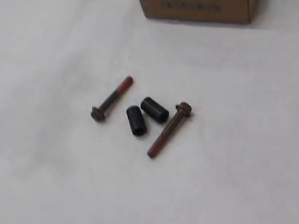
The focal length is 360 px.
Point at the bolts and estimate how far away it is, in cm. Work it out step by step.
Pixel: (112, 99)
Edges: (93, 118), (133, 79)
Size in the image = sqrt((133 - 93)^2 + (118 - 79)^2) = 56 px
Real size: about 7.6 cm
Distance from the camera = focal length * real size / size in the image = 360 * 7.6 / 56 = 48.9 cm
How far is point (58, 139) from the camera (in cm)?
47.0
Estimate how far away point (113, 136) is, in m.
0.446
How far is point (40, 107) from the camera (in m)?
0.507
